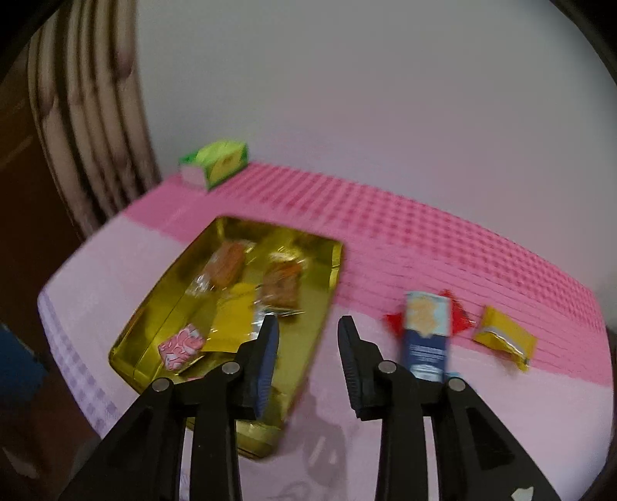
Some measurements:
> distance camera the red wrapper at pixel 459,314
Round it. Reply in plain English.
It's about 25 centimetres away.
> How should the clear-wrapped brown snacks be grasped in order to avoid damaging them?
Gently, with light pressure
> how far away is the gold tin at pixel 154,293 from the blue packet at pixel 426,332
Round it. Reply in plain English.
That's roughly 29 centimetres.
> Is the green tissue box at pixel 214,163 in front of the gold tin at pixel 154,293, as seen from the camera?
No
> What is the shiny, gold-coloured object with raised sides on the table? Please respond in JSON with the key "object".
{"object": "open rectangular tray"}
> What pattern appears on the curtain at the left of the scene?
Vertical stripes
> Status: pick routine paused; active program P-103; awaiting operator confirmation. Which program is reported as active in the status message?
The active program is P-103.
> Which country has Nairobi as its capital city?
Nairobi is the capital city of Kenya.
